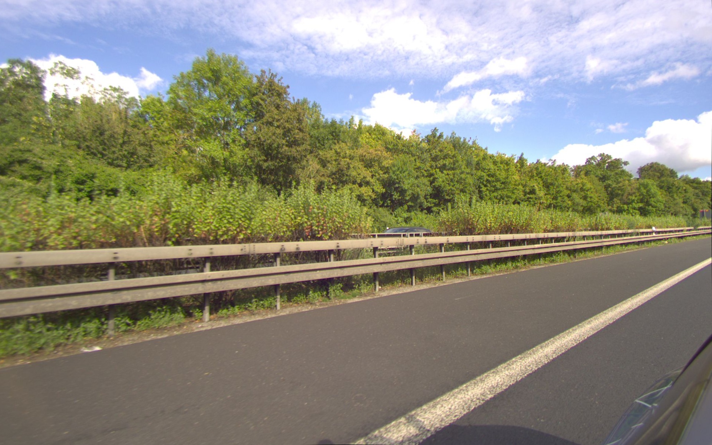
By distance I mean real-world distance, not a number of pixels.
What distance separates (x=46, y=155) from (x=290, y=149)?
1384cm

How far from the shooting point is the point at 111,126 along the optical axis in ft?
81.5

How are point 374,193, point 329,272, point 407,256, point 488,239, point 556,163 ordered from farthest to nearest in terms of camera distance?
point 556,163 → point 374,193 → point 488,239 → point 407,256 → point 329,272

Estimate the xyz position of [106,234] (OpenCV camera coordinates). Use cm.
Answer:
(-343, 23, 516)

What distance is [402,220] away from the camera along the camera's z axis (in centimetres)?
3627

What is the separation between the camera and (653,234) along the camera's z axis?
2526cm

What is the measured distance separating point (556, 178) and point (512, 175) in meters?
16.3

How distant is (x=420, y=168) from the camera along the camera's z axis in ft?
127

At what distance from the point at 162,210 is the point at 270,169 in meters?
23.4

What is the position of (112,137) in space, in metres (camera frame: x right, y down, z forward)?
(-17.30, -5.67, 26.70)

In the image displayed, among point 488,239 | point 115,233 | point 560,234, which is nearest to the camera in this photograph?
point 115,233

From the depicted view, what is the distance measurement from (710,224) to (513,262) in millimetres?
51629

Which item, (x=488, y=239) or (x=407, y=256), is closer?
(x=407, y=256)

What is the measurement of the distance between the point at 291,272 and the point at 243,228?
1.14 meters

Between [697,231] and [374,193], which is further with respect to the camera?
[697,231]

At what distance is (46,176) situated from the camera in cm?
1968

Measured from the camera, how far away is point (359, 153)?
35.0 metres

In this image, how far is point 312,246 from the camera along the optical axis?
24.0 feet

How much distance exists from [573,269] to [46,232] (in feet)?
42.6

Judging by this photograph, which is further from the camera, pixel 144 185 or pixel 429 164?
pixel 429 164

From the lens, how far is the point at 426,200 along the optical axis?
3880 cm

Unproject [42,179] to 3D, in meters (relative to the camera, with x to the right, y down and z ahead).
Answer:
(-16.35, -1.98, 19.51)

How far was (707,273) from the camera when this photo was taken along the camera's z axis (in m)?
10.8
